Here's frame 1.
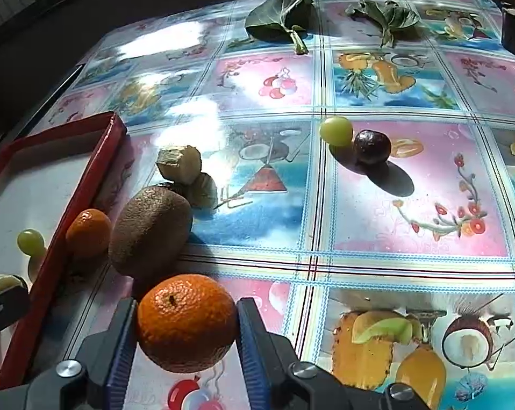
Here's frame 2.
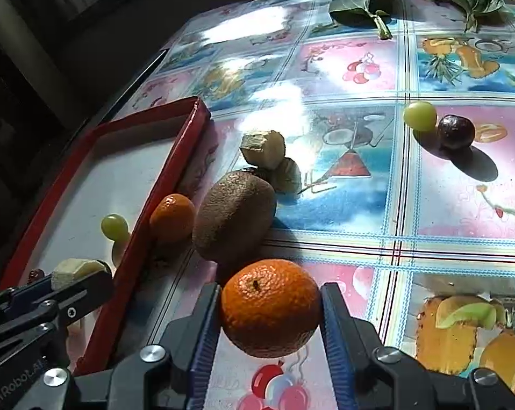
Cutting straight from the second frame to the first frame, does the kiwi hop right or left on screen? Left
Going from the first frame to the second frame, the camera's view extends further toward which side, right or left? Left
